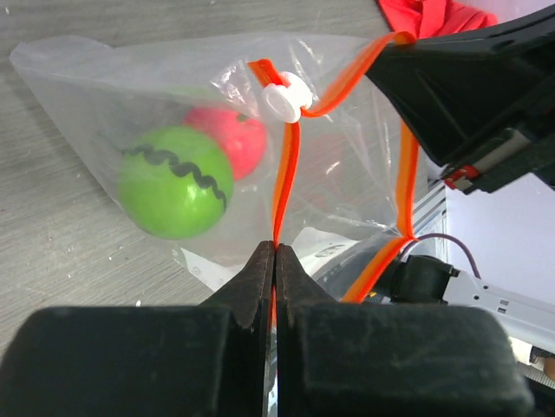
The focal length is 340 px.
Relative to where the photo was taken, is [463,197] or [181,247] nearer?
[181,247]

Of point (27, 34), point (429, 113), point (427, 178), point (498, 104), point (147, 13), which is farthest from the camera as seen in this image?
point (427, 178)

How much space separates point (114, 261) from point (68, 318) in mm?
310

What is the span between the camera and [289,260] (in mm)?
118

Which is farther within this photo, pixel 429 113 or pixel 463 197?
pixel 463 197

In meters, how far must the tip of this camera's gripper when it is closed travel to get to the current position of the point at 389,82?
0.122

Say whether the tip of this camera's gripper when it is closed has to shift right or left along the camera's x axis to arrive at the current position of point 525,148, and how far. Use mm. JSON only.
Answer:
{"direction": "right", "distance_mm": 111}

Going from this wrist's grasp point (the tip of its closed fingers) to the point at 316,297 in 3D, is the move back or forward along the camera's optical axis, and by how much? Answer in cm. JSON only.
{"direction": "back", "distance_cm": 6.3}

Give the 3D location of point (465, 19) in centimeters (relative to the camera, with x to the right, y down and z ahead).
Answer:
(30.0, -30.5, 53.9)

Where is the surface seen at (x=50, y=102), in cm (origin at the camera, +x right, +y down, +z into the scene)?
(-17.7, -8.3, 26.2)

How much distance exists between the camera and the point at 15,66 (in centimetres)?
24.4

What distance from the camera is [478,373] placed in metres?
0.030

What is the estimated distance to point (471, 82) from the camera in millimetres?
164

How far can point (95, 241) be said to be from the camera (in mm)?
299

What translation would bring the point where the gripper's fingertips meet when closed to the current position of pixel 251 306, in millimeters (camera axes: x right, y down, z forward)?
(-4, 5, -71)

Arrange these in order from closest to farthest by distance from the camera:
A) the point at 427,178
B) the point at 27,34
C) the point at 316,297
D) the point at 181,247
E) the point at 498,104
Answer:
1. the point at 316,297
2. the point at 498,104
3. the point at 27,34
4. the point at 181,247
5. the point at 427,178

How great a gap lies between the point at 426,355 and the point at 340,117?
0.488 metres

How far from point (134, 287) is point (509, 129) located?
1.052 ft

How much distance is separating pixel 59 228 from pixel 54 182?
38mm

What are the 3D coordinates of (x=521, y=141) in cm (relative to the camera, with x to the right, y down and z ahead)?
(10.7, -3.0, 14.7)

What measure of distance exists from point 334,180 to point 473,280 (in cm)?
22.9

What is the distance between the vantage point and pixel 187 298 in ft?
1.213

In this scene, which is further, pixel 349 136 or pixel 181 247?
pixel 349 136

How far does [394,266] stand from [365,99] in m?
0.264

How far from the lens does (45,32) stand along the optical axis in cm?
25.3

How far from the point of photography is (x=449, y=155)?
18.4 cm

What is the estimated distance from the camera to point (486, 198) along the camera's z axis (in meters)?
0.706
